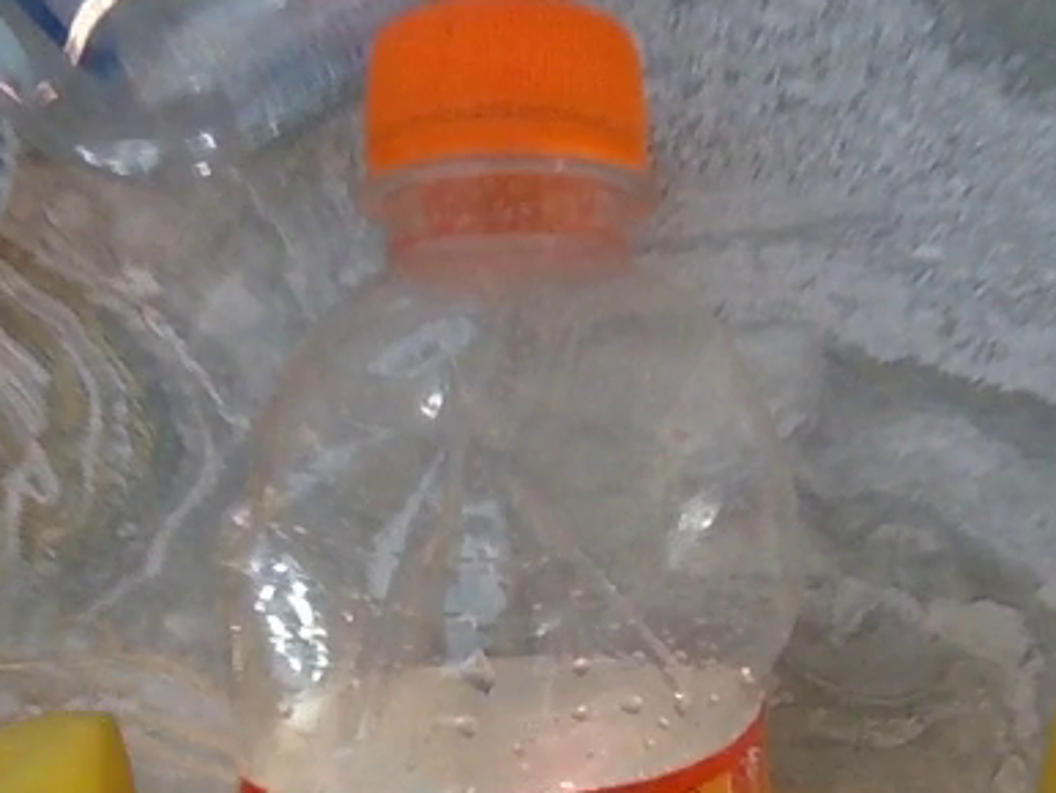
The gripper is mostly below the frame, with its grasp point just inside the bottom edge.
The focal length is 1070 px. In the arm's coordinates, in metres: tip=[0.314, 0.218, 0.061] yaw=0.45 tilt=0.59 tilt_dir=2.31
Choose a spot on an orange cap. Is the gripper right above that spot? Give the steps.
Orange cap: pixel (477, 75)
Spot straight below the gripper: (587, 755)
Offset right in the picture ≈ -0.010 m
Offset up in the picture ≈ 0.062 m
Picture right, in the arm's axes = (cos(yaw), sin(yaw)) = (cos(0.45), sin(0.45)) = (0.900, 0.435)
Picture up, in the arm's axes = (-sin(yaw), cos(yaw)) = (-0.435, 0.900)
Move = offset right × picture right + offset up × picture up = -0.010 × (0.900, 0.435) + 0.062 × (-0.435, 0.900) = (-0.036, 0.051) m
New position = tip + move = (0.314, 0.218) + (-0.036, 0.051) = (0.278, 0.269) m
Distance to move = √((-0.036)² + 0.051²) = 0.062 m
Lined up (within 0.02 m)? 0.062 ≥ 0.02, so no
